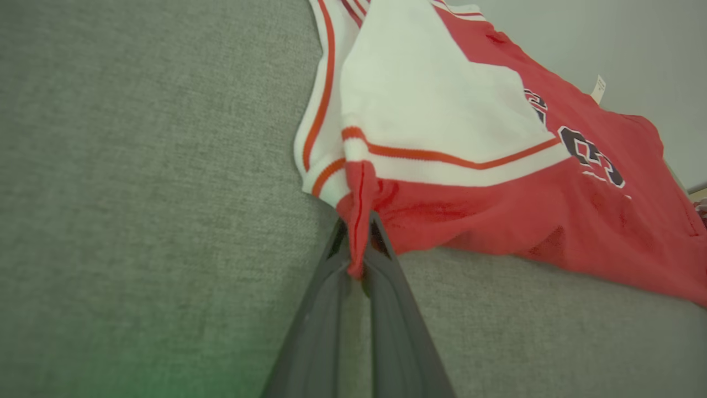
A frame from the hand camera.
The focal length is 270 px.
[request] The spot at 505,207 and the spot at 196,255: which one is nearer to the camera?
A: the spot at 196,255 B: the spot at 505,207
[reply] A
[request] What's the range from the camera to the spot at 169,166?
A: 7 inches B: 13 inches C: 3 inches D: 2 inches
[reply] C
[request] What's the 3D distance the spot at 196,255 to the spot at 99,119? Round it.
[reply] 2 inches
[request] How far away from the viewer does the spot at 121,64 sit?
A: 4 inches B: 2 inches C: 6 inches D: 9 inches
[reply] A
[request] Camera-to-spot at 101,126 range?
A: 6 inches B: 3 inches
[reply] B
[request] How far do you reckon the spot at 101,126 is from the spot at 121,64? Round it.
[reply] 1 inch
